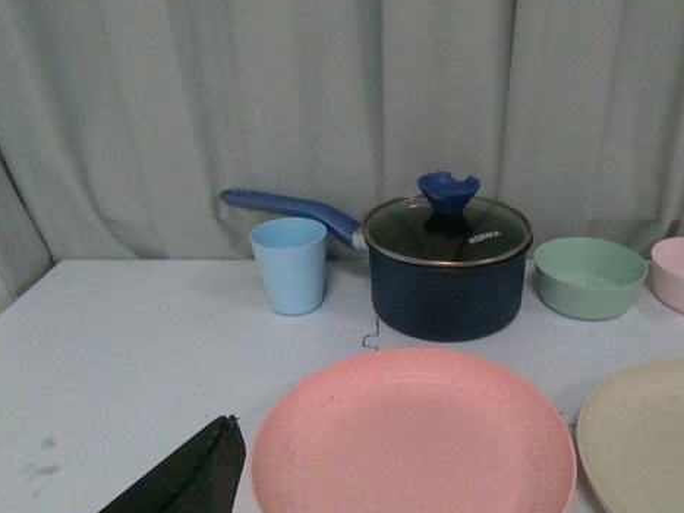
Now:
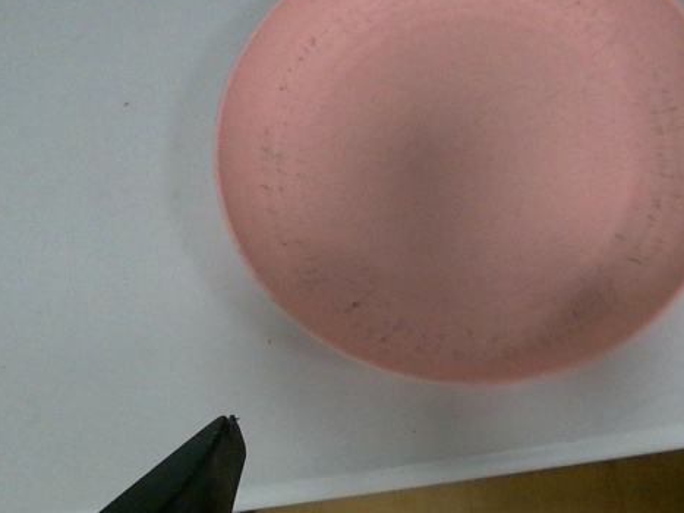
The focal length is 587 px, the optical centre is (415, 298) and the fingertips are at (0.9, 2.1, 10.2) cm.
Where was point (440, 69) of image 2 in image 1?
[405, 422]
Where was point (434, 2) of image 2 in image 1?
[408, 388]
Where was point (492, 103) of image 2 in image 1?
[434, 443]
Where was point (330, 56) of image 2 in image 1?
[339, 406]
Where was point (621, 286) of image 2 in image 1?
out of view
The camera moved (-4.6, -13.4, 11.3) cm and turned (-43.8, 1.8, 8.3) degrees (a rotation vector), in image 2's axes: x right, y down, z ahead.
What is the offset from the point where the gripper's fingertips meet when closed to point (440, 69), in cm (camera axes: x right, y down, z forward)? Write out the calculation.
Same point in image 1: (405, 422)
Lens distortion: small
Corrected for the turn = (405, 422) rotated by (43.8, -1.8, -8.3) degrees = (366, -63)
Shift in y = -63 - 69 = -132 px
Pixels from centre = -63 - 298 = -361 px
Depth = (focal length × move down - pixels from centre × move ahead) / shift = (587 × (-13.4) - (-361) × 11.3) / (-132) = (-7865.8 - (-4079.3)) / (-132) = -3786.5 / (-132) = 28.7 cm
Right of the camera = (x - centre x) × depth / focal length = (440 - 415) × 28.7 / 587 = 1.2 cm
Down from the camera = (y - centre y) × depth / focal length = (69 - 298) × 28.7 / 587 = -11.2 cm
Offset = (right, down, depth) - fingertips = (1.2, -11.2, 28.7) - (0.9, 2.1, 10.2) = (0.3, -13.3, 18.5) cm
Would the fingertips close on that exact spot? no
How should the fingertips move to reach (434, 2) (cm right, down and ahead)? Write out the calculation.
Same point in image 1: (408, 388)
Lens distortion: small
Corrected for the turn = (408, 388) rotated by (43.8, -1.8, -8.3) degrees = (362, -111)
Shift in y = -111 - 2 = -113 px
Pixels from centre = -111 - 298 = -409 px
Depth = (focal length × move down - pixels from centre × move ahead) / shift = (587 × (-13.4) - (-409) × 11.3) / (-113) = (-7865.8 - (-4621.7)) / (-113) = -3244.1 / (-113) = 28.7 cm
Right of the camera ≈ 0.9 cm
Down from the camera ≈ -14.6 cm
Offset = (right, down, depth) - fingertips = (0.9, -14.6, 28.7) - (0.9, 2.1, 10.2) = (0.0, -16.7, 18.5) cm
Would the fingertips close on that exact spot? no
